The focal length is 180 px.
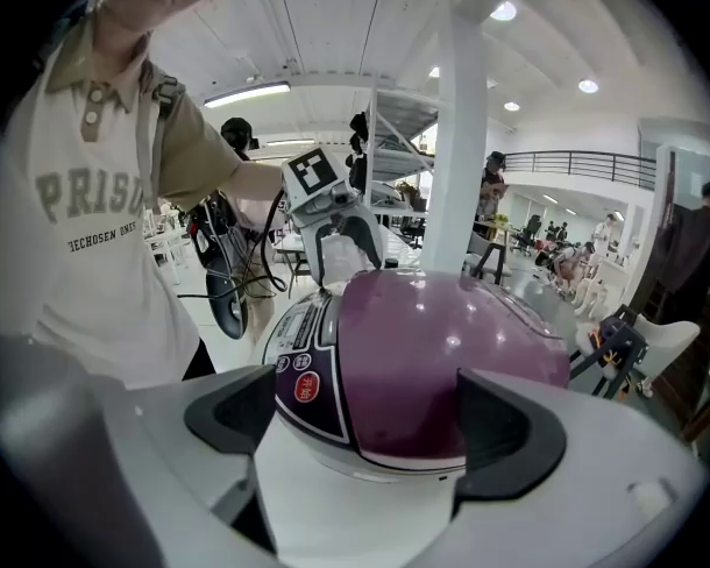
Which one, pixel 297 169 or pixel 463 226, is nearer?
pixel 297 169

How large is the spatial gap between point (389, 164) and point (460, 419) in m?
1.719

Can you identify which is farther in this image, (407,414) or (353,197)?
(353,197)

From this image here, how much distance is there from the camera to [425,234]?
3.904 ft

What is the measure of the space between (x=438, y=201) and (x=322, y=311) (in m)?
1.121

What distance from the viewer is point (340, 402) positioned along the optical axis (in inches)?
4.00

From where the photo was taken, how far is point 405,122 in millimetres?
1213

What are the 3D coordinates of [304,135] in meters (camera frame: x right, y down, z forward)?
(-1.263, -3.582, 3.423)

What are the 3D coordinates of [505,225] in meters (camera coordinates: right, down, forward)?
(1.668, -0.659, 1.511)

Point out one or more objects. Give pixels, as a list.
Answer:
- cooker [428, 356]

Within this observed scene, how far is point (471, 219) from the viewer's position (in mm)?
969

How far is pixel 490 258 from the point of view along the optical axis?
1.093 metres

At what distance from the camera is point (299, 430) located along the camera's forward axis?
95mm

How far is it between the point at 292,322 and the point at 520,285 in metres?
3.149

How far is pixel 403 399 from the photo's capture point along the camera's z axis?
90 mm

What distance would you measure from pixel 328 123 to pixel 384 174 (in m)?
2.874

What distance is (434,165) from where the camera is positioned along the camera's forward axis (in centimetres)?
97.1

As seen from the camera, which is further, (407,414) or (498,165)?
(498,165)
